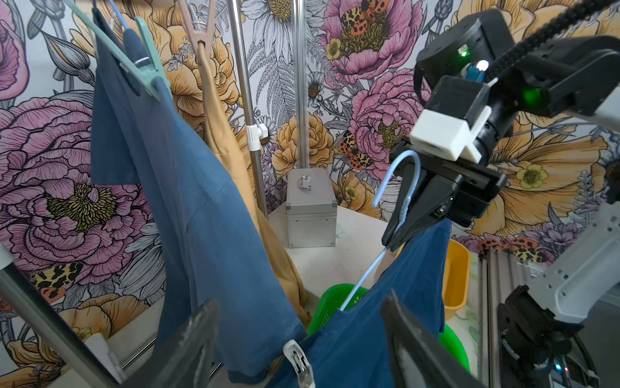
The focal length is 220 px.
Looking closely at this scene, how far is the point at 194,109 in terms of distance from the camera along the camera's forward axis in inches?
22.40

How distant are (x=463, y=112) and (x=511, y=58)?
5.4 centimetres

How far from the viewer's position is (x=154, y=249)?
567mm

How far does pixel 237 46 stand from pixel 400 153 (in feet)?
1.096

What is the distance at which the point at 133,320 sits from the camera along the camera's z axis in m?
0.547

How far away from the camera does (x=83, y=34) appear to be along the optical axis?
15.05 inches

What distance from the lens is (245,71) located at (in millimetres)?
406

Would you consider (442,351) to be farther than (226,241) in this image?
No

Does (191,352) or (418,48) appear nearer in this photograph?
(191,352)

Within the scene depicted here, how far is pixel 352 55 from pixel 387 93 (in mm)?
169

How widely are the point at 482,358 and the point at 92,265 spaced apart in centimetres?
85.1

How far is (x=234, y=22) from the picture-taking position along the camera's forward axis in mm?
371

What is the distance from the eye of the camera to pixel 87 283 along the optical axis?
0.468 metres

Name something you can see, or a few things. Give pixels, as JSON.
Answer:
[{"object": "pale blue hanger", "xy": [365, 274]}]

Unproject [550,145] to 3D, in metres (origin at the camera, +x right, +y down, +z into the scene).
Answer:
(0.612, -0.097, 0.537)

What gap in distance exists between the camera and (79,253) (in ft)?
1.460

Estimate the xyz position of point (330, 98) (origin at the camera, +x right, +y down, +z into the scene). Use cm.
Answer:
(10.3, -32.0, 83.1)

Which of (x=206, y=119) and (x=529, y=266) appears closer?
(x=206, y=119)
